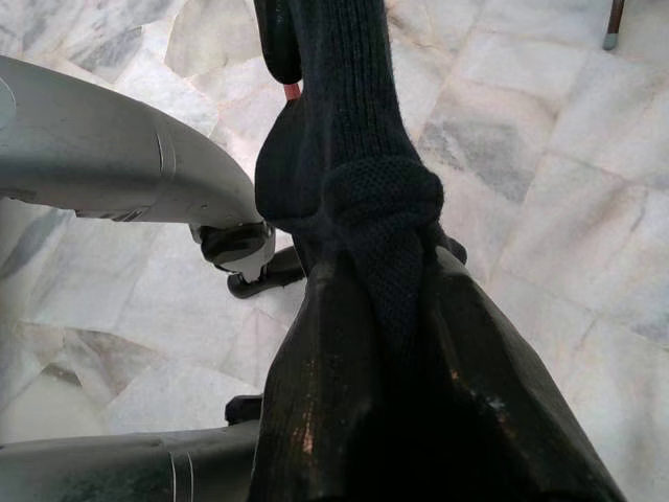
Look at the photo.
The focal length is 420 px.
The range from the camera to the point at (140, 157) is twenty-nine centimetres.
The depth of the black garment at pixel (355, 126) is seven centimetres.
Looking through the camera, the point at (541, 324) is about seventy-four centimetres away.
The 3D distance between the black garment at pixel (355, 126) and the point at (637, 417) comes to eighty-three centimetres.
